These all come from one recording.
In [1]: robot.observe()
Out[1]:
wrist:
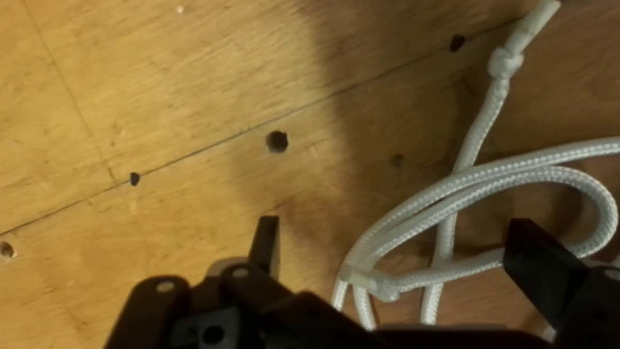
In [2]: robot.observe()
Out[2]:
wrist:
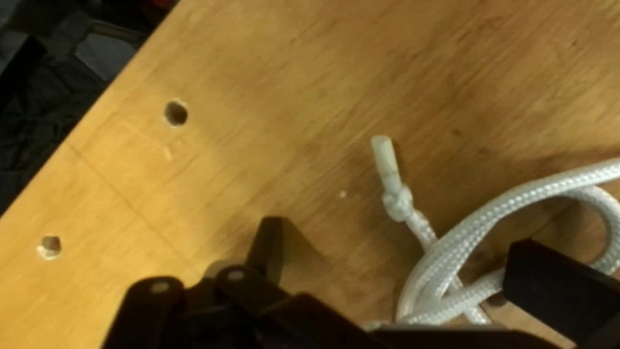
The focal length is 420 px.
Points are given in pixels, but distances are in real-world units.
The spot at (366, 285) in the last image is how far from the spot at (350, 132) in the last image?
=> Around 58 millimetres.
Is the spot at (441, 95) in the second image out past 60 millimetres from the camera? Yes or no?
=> Yes.
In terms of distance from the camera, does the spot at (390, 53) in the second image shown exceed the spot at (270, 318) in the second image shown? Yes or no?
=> Yes.
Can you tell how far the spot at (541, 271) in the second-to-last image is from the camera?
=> Around 135 millimetres.
